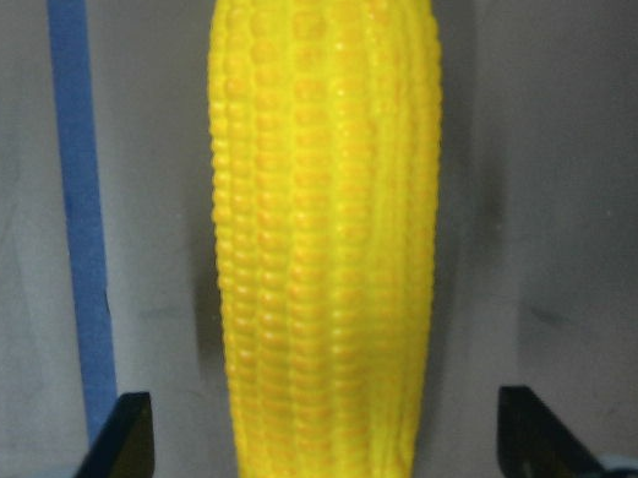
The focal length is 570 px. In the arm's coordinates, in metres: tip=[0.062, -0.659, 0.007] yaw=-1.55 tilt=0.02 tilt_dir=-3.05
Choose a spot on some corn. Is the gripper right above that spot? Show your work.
Corn: at (323, 55)
Going straight down, the gripper lands at: (322, 405)
Gap right in the picture ≈ -0.002 m
Gap up in the picture ≈ 0.091 m
Picture right, in the arm's axes = (cos(yaw), sin(yaw)) = (cos(-1.55), sin(-1.55)) = (0.021, -1.000)
Picture up, in the arm's axes = (-sin(yaw), cos(yaw)) = (1.000, 0.021)
Move = gap right × picture right + gap up × picture up = -0.002 × (0.021, -1.000) + 0.091 × (1.000, 0.021) = (0.091, 0.004) m
Target = tip + move = (0.062, -0.659) + (0.091, 0.004) = (0.153, -0.655) m
Length of the move = √(0.091² + 0.004²) = 0.091 m
Lined up (within 0.02 m)? 0.091 ≥ 0.02, so no
